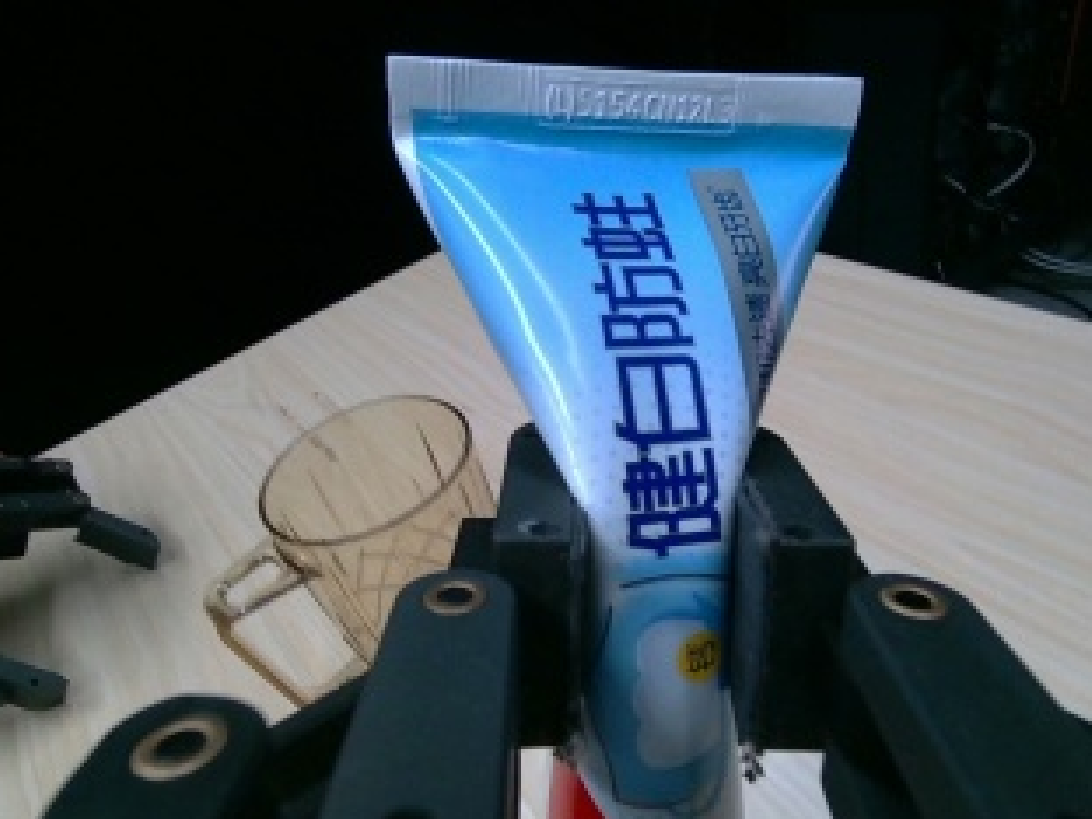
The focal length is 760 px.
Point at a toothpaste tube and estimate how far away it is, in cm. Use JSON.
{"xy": [624, 187], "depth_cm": 9.4}
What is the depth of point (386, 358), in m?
0.526
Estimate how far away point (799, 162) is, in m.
0.102
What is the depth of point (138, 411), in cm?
55.1
